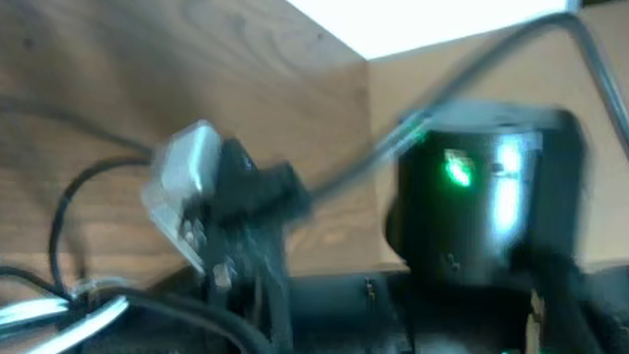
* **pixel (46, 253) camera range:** 32.4cm.
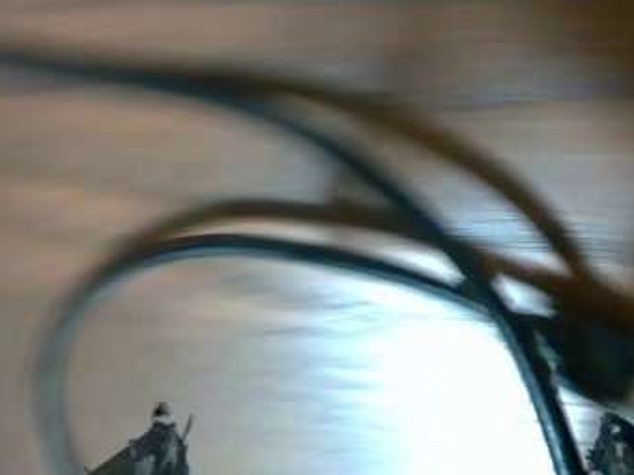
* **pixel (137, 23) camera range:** 11.6cm.
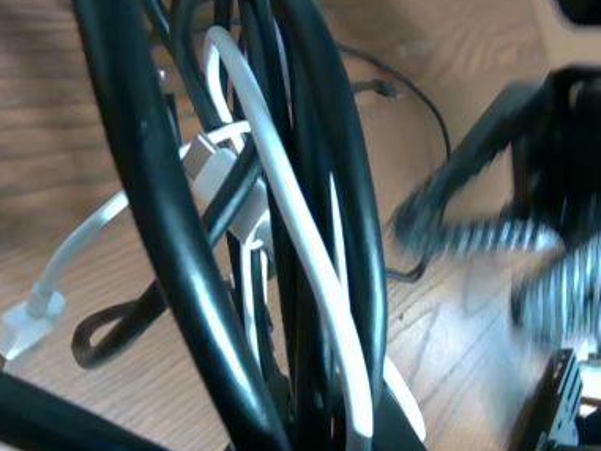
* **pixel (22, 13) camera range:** 23.0cm.
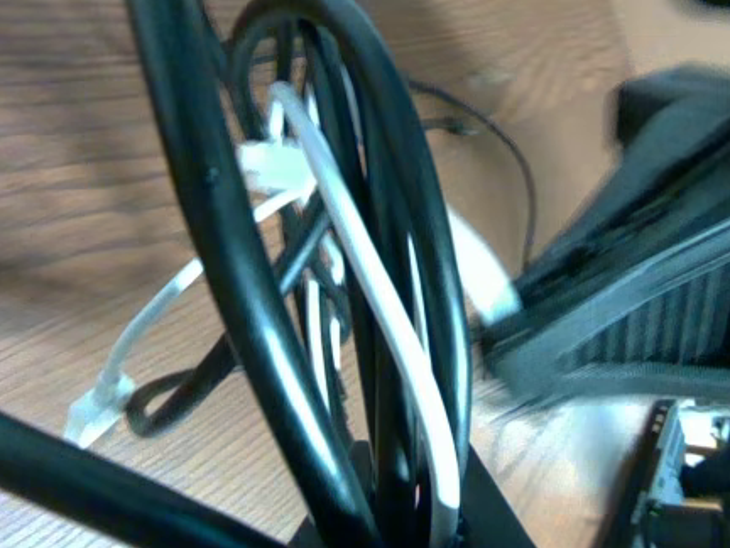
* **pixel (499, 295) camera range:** 10.6cm.
